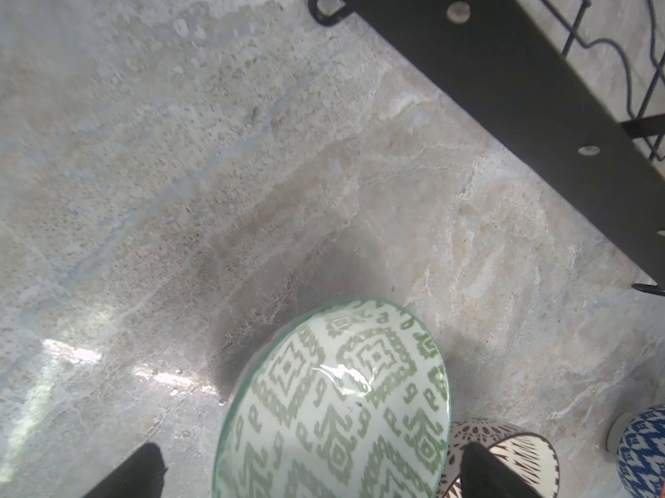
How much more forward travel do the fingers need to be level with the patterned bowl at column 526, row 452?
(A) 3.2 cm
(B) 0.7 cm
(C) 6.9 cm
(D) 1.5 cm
C
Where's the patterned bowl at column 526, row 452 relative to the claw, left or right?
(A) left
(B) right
B
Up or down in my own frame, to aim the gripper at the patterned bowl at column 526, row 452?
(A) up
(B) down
B
